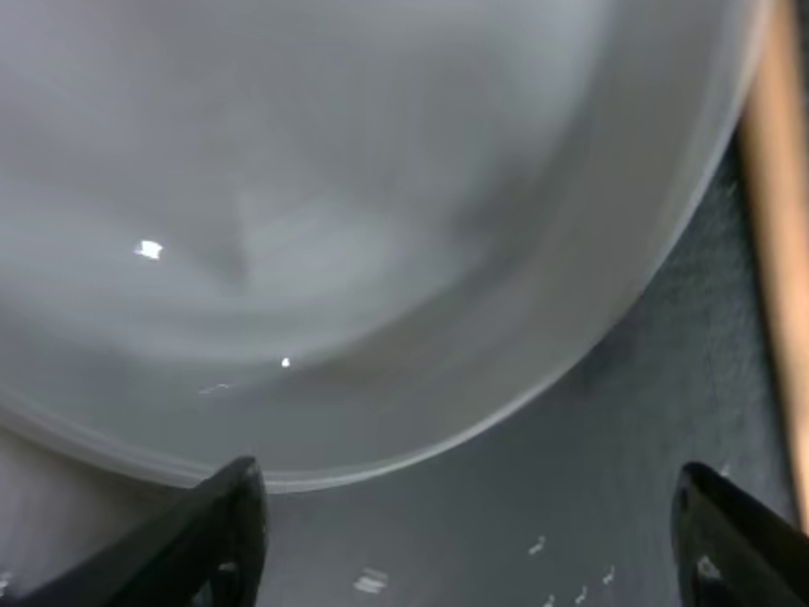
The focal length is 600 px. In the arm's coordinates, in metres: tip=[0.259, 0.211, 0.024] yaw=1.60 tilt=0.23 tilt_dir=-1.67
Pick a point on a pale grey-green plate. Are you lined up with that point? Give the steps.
Pale grey-green plate: pixel (299, 180)
Where the gripper would land: (496, 383)
Error right in the image ≈ -0.039 m
Error up in the image ≈ 0.040 m
Image right, in the arm's axes = (cos(yaw), sin(yaw)) = (cos(1.60), sin(1.60)) = (-0.029, 1.000)
Image up, in the arm's axes = (-sin(yaw), cos(yaw)) = (-1.000, -0.029)
Move = error right × image right + error up × image up = -0.039 × (-0.029, 1.000) + 0.040 × (-1.000, -0.029) = (-0.039, -0.040) m
New position = tip + move = (0.259, 0.211) + (-0.039, -0.040) = (0.220, 0.171) m
Length of the move = √((-0.039)² + (-0.040)²) = 0.056 m
Lined up (within 0.02 m)? 0.056 ≥ 0.02, so no
